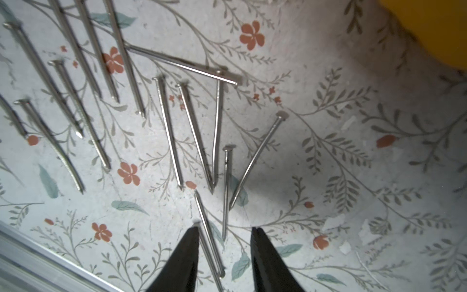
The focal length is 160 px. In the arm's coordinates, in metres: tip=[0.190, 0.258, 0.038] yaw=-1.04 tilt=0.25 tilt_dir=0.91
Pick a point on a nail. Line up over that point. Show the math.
Nail: at (282, 114)
Going straight down, the gripper lands at: (231, 204)
Gap right in the image ≈ 0.032 m
Gap up in the image ≈ 0.064 m
Image right, in the arm's axes = (cos(yaw), sin(yaw)) = (cos(-1.04), sin(-1.04)) = (0.506, -0.862)
Image up, in the arm's axes = (-sin(yaw), cos(yaw)) = (0.862, 0.506)
Move = gap right · image right + gap up · image up = 0.032 · (0.506, -0.862) + 0.064 · (0.862, 0.506) = (0.071, 0.005) m
Target = tip + move = (0.190, 0.258) + (0.071, 0.005) = (0.261, 0.263) m
Length of the move = √(0.071² + 0.005²) = 0.071 m
Lined up to begin with (within 0.02 m)? 0.071 ≥ 0.02, so no
